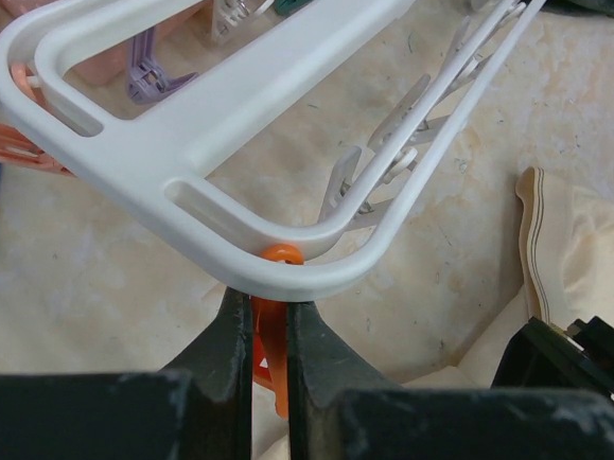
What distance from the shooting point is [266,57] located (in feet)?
0.509

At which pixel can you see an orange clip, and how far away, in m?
[270,330], 0.124 m

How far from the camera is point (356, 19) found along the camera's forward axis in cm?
18.2

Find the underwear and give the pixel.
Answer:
[592,266]

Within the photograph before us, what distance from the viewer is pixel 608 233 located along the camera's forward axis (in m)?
0.376

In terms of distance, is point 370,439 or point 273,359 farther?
point 273,359

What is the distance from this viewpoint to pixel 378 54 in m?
0.333

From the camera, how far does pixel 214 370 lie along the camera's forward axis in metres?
0.079

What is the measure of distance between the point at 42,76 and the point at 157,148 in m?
0.037

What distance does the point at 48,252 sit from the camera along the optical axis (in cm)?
22.4

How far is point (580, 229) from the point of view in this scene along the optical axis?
0.365 metres

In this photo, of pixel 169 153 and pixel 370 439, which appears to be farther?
pixel 169 153

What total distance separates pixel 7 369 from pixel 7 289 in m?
0.038

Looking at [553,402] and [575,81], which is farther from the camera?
[575,81]

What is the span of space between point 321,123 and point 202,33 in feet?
0.311

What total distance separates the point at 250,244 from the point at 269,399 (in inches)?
6.19

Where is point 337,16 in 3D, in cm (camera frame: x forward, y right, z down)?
(17.9, 1.2, -8.3)

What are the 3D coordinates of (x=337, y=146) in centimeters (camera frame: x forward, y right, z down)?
(30.3, 1.9, -5.4)

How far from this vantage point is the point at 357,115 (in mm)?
315
